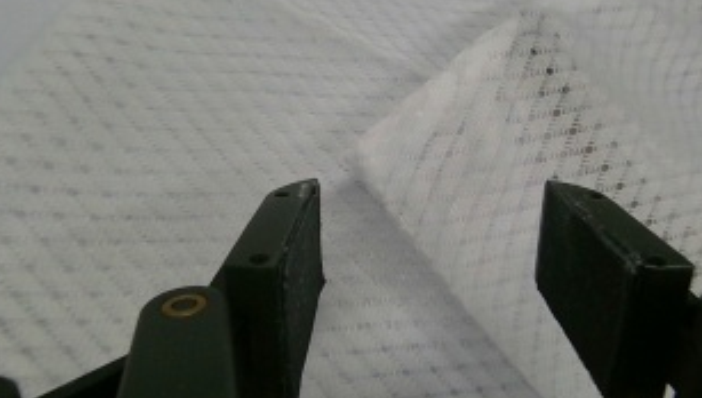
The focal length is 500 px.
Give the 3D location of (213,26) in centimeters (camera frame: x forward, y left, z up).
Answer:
(15.2, 4.1, 5.2)

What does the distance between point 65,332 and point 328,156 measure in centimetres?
7.8

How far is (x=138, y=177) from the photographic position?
132 millimetres

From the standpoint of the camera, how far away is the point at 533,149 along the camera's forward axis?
0.151 metres

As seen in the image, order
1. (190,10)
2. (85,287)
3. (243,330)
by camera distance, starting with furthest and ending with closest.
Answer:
(190,10), (85,287), (243,330)

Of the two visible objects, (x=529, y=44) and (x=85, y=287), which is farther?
(x=529, y=44)

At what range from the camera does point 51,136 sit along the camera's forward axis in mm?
133

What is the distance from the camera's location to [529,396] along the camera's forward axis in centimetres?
12.6

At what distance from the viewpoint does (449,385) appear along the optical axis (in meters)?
0.125

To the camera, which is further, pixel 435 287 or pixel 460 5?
pixel 460 5

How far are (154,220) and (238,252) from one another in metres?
0.060

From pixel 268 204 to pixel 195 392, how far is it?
0.045m

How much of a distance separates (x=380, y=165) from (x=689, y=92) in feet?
0.407

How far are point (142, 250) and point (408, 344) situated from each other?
71mm

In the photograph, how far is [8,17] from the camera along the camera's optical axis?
14.4cm

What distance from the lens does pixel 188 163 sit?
0.136 m

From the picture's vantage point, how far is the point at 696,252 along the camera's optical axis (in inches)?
5.86

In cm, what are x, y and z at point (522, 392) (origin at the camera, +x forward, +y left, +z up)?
(12.7, -4.5, -5.1)

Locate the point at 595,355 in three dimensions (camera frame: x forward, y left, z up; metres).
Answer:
(0.077, -0.040, -0.026)

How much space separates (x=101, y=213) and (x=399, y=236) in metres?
0.077

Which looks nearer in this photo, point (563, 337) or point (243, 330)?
point (243, 330)

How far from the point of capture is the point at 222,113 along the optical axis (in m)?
0.143

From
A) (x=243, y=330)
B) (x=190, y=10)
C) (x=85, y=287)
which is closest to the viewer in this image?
(x=243, y=330)
